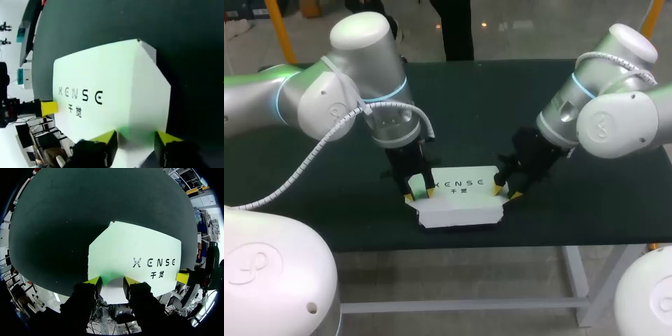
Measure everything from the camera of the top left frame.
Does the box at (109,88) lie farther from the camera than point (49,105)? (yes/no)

No.

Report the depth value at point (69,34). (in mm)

266 mm.

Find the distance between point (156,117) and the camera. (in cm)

10.3 cm.

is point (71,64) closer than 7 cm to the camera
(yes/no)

No.

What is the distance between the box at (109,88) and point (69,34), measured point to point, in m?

0.225 m.

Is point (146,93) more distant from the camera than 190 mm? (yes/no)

No.

